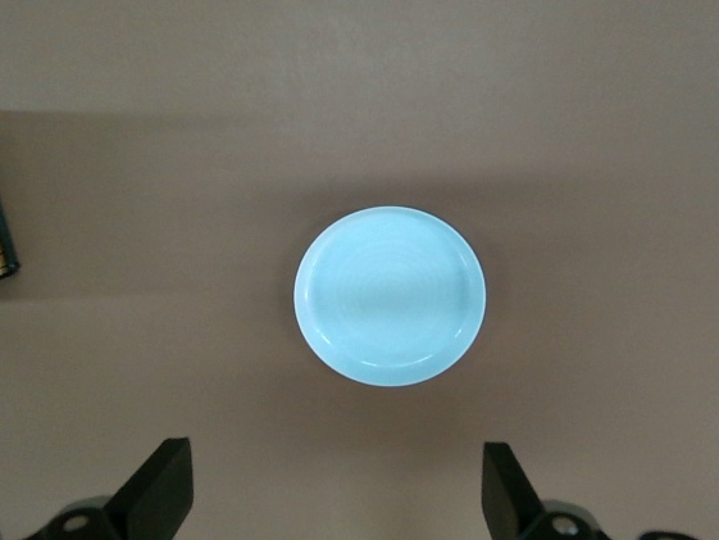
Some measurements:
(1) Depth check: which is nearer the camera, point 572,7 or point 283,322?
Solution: Point 572,7.
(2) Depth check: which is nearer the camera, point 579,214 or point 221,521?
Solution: Point 579,214.
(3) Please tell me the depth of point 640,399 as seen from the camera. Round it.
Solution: 51 cm.
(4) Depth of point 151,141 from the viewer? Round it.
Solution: 46 cm.
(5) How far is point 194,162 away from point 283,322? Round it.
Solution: 18 cm.
